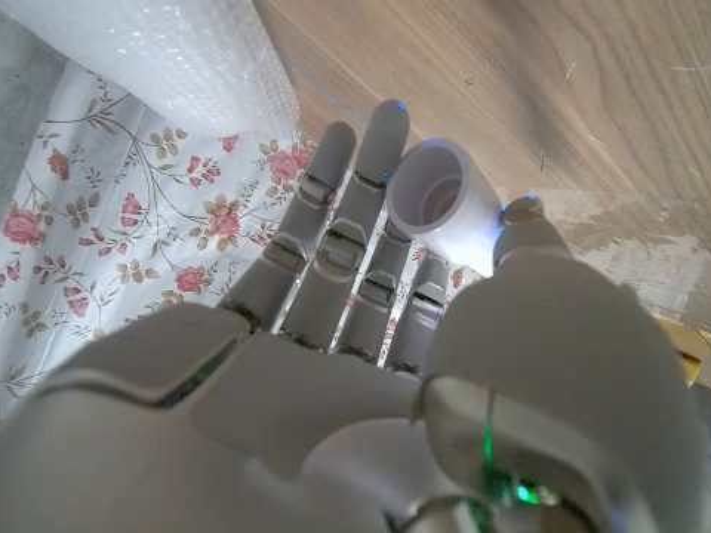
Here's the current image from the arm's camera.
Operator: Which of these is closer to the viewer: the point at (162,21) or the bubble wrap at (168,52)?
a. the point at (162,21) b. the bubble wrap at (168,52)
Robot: a. the point at (162,21)
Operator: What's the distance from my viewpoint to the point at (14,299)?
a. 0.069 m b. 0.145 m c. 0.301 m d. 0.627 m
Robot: d. 0.627 m
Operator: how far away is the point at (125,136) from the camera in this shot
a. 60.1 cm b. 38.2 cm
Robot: a. 60.1 cm
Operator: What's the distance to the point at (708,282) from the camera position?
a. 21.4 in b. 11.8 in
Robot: b. 11.8 in
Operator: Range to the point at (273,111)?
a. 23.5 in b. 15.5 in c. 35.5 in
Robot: b. 15.5 in
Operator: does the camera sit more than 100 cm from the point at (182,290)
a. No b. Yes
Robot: a. No
